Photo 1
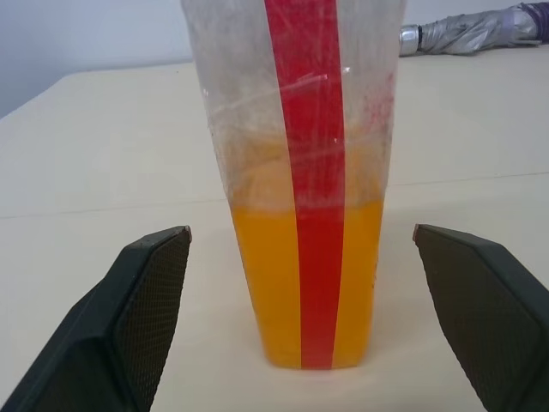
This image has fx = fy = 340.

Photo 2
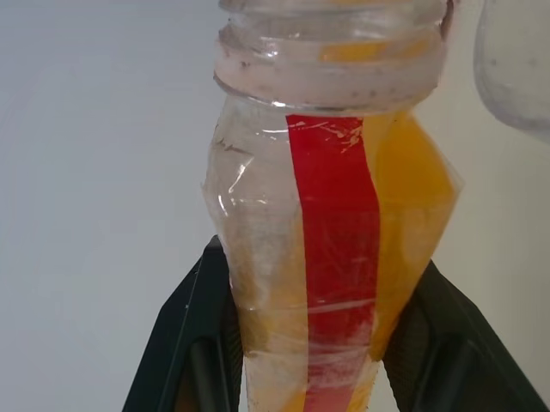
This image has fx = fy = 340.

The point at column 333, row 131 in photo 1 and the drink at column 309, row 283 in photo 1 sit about 1.9 inches from each other.
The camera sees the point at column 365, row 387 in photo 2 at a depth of 3.0 inches.
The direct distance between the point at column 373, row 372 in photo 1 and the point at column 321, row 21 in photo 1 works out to 4.9 inches.
